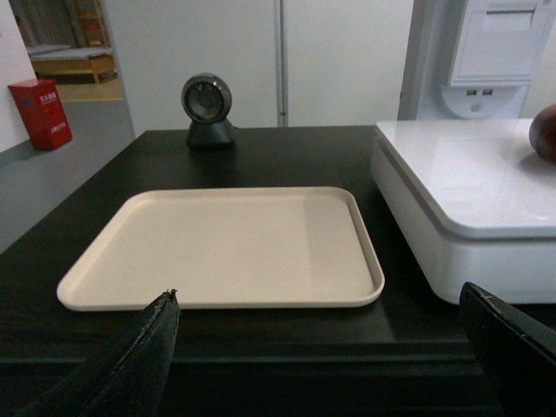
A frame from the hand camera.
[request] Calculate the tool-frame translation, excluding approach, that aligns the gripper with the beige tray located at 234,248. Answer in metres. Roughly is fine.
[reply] It's 0.06 m left and 0.16 m down in the gripper's frame.
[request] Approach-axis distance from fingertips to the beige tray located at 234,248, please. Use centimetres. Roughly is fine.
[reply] 25 cm from the fingertips.
